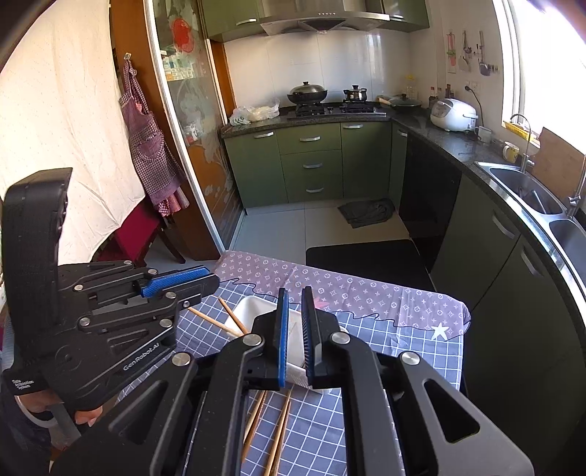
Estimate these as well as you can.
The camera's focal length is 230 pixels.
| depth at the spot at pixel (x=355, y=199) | 1.90 m |
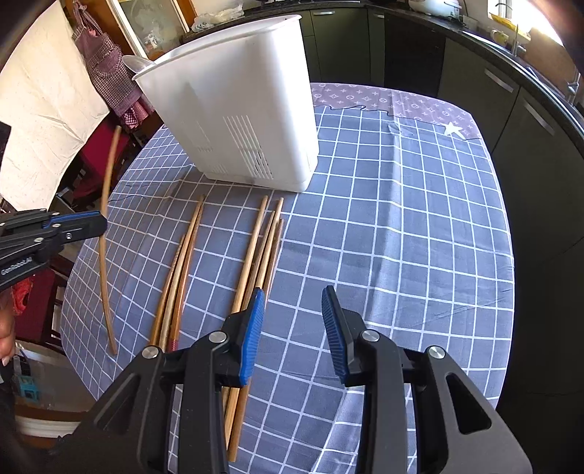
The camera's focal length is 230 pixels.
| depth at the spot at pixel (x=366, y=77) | 1.37 m |
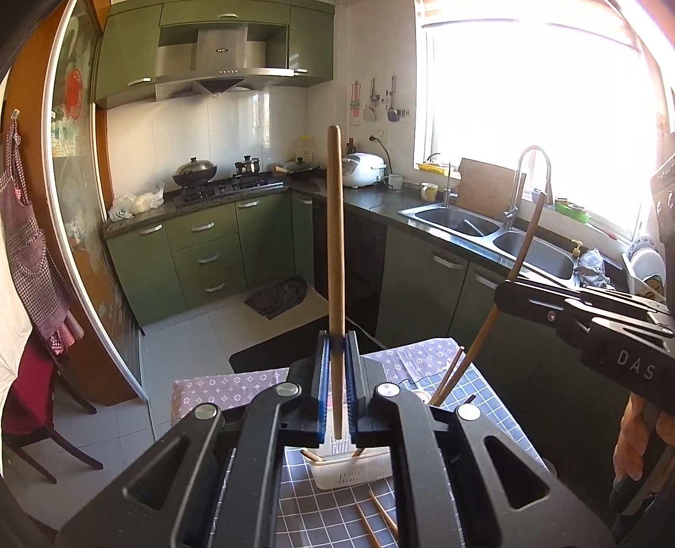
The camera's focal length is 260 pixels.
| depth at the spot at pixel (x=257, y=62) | 1.50 m |
